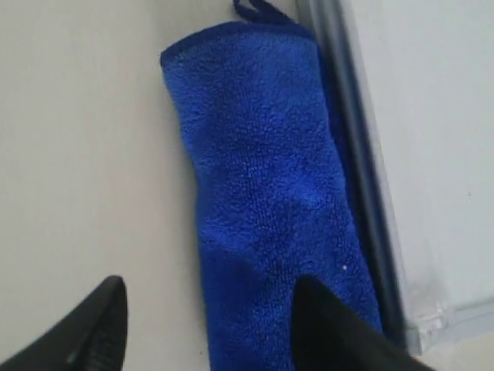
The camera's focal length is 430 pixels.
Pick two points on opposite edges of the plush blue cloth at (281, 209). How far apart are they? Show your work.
Actual size ≈ 6.1 cm
Edges: (196, 223), (346, 199)
Size in the image = √((346 − 196)² + (223 − 199)²) = 152 px
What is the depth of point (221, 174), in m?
0.161
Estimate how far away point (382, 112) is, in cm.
21.4
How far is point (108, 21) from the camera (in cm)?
19.1
